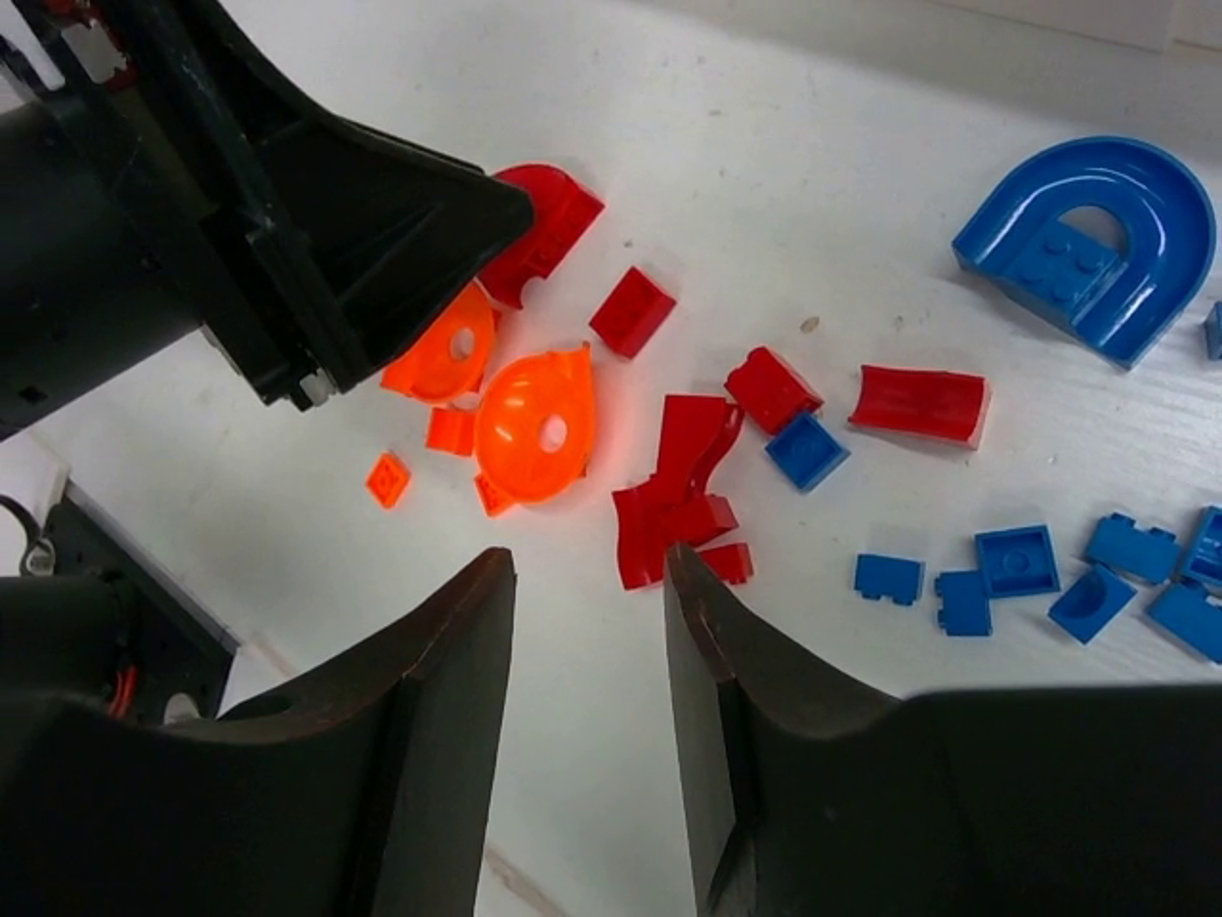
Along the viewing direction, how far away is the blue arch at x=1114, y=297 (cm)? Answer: Around 16.9 centimeters
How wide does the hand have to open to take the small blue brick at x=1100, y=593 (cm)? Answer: Around 1.1 centimeters
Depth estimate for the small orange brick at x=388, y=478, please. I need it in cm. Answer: Around 29.5 centimeters
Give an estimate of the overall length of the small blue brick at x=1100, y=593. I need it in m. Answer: Around 0.016 meters
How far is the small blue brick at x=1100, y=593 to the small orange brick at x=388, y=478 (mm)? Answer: Around 236 millimeters
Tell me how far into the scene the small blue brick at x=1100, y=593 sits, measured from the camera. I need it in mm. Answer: Around 163 millimeters
